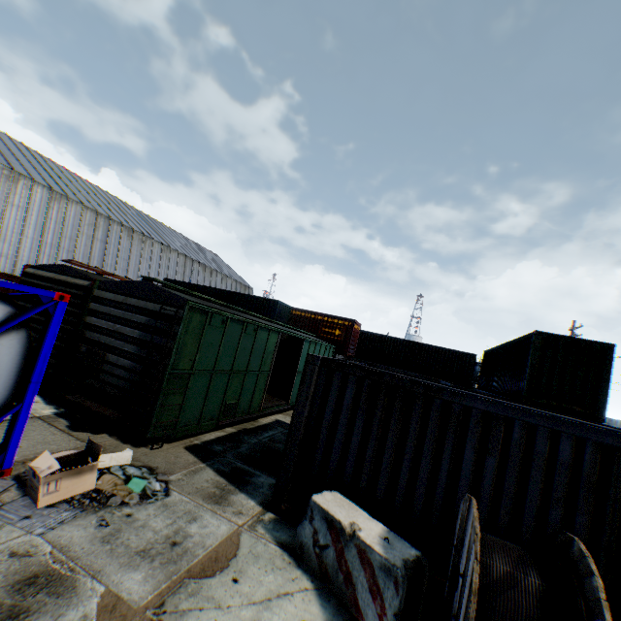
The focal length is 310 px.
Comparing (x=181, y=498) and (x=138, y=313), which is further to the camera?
(x=138, y=313)

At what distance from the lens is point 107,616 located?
3.17 metres

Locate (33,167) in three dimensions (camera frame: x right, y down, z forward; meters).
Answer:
(-26.78, -13.84, 30.02)

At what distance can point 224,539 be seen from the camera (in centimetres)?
473

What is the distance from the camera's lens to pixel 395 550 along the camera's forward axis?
4.03 meters

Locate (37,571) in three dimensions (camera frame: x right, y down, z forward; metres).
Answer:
(-3.05, 2.92, 3.47)

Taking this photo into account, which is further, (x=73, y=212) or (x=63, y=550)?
(x=73, y=212)

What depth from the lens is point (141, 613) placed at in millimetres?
3289

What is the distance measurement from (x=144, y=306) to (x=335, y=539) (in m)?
6.47

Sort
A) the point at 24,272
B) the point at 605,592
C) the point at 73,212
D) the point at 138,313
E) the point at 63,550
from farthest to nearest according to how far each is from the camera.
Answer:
1. the point at 73,212
2. the point at 24,272
3. the point at 138,313
4. the point at 605,592
5. the point at 63,550

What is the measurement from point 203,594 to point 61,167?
49.2m

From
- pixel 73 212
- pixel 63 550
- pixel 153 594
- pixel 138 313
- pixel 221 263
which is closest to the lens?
pixel 153 594

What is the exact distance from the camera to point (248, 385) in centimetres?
1055

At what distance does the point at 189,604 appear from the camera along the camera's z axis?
354 centimetres

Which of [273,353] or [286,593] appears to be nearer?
[286,593]

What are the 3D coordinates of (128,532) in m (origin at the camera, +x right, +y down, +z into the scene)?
(-2.58, 3.14, 4.40)

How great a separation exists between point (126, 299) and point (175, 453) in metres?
3.99

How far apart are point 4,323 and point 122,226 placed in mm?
36003

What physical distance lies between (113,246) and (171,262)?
27.4 feet

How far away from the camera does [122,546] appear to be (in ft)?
13.5

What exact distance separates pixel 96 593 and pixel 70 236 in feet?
115

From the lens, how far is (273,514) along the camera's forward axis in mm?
5719

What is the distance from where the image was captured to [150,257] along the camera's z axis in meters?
38.7
